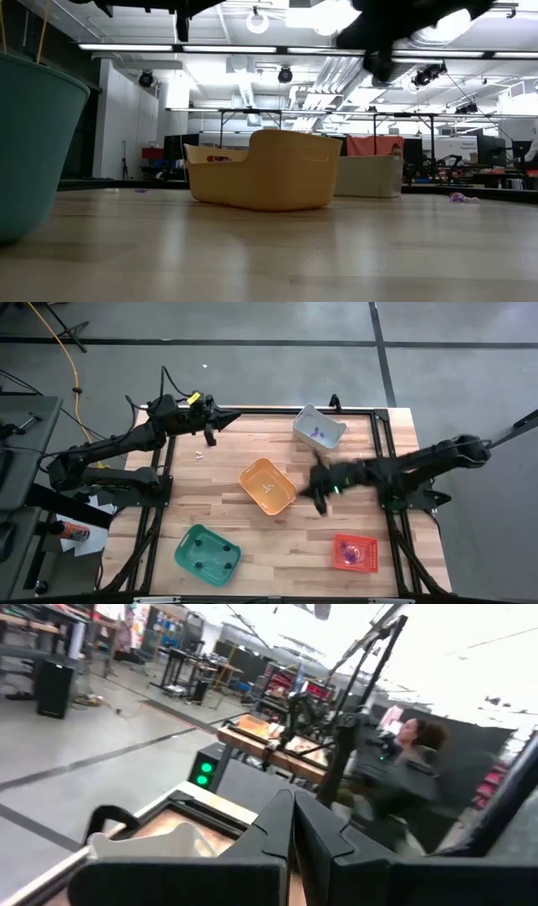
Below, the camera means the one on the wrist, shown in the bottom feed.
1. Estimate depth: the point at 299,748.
Roughly 201.2 centimeters.
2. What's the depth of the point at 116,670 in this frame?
577.9 centimeters or so.
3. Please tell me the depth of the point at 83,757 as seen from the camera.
About 244.1 centimeters from the camera.
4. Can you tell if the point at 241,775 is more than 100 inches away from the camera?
no
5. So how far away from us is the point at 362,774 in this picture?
I'd say 45.0 centimeters.
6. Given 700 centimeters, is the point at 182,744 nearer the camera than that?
yes
